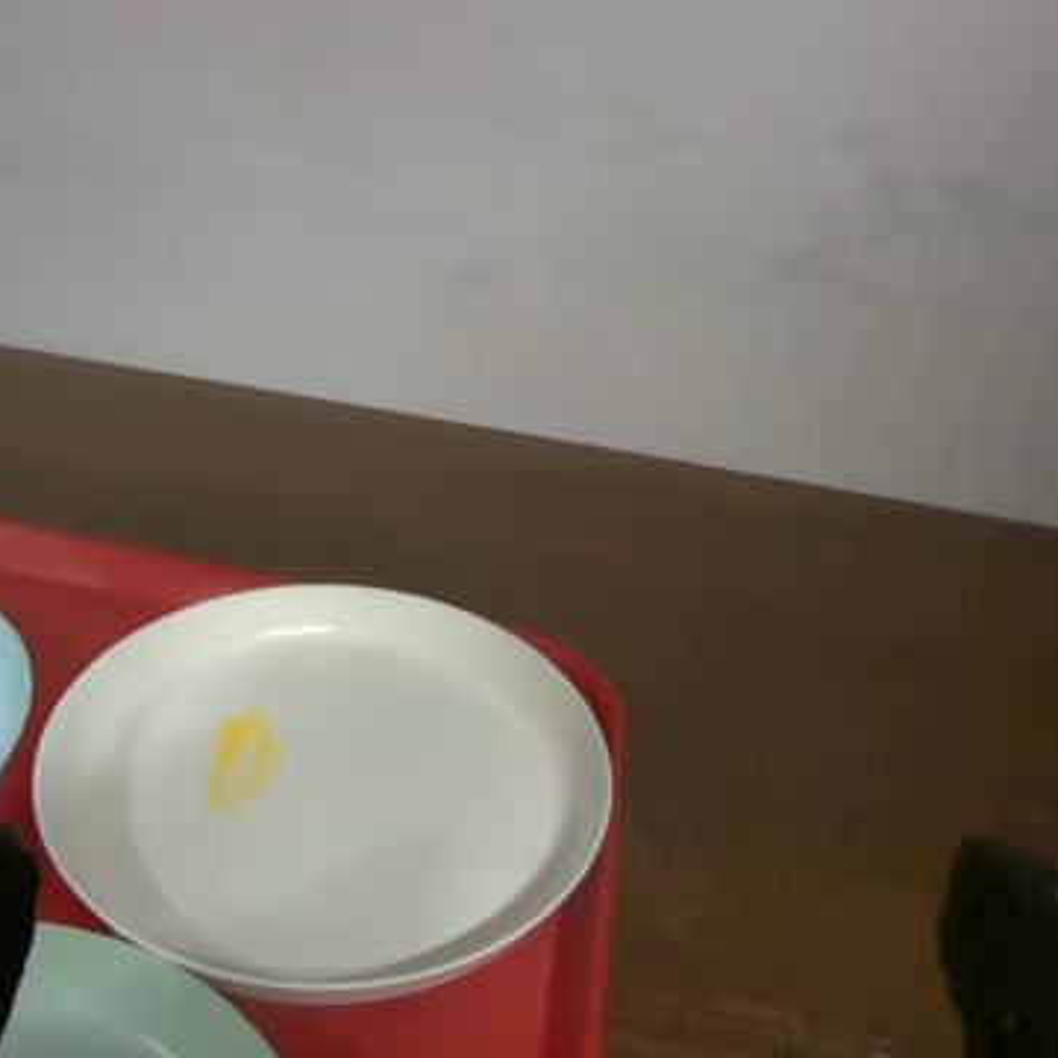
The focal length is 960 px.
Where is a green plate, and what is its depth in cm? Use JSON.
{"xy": [110, 1003], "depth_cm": 24.3}
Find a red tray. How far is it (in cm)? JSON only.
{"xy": [74, 589], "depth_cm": 41.3}
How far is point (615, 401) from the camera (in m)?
0.612
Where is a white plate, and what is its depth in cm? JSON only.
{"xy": [336, 868], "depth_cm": 30.1}
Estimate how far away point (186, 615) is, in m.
0.370
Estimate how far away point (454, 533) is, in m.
0.505
